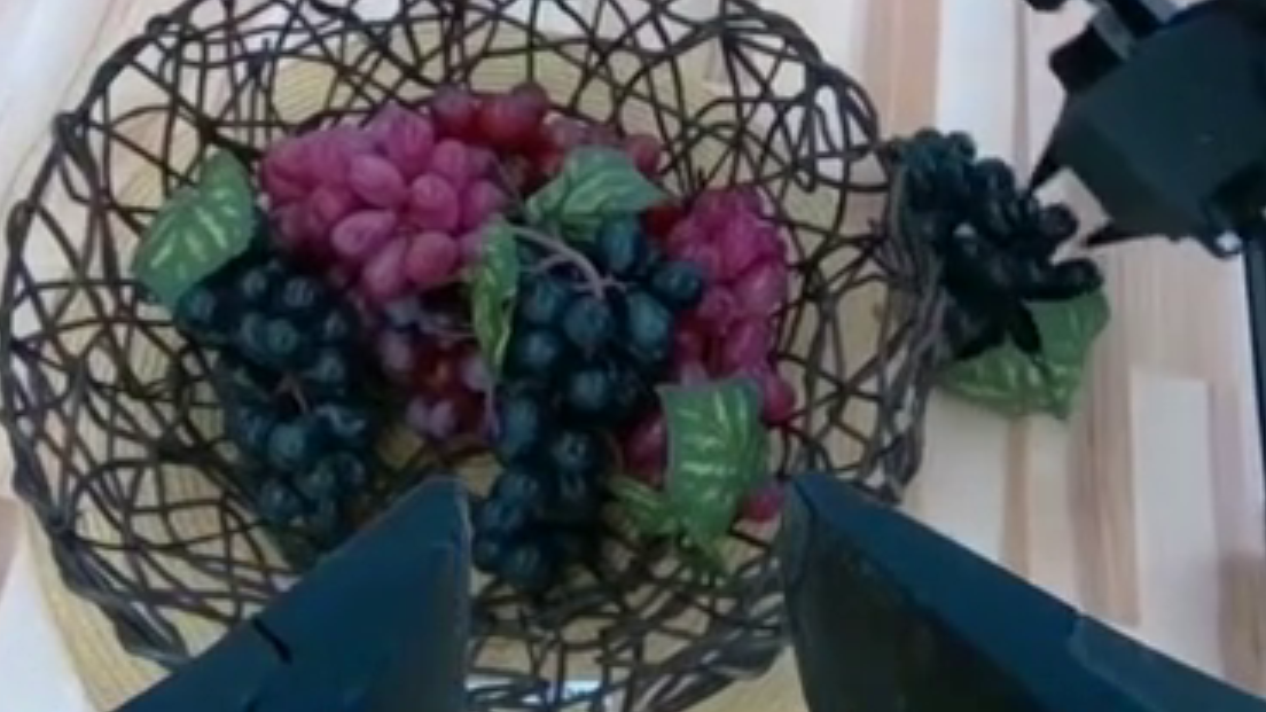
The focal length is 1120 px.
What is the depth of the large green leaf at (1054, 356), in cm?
45.2
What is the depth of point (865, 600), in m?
0.09
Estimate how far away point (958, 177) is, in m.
0.43
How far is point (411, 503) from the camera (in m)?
0.10
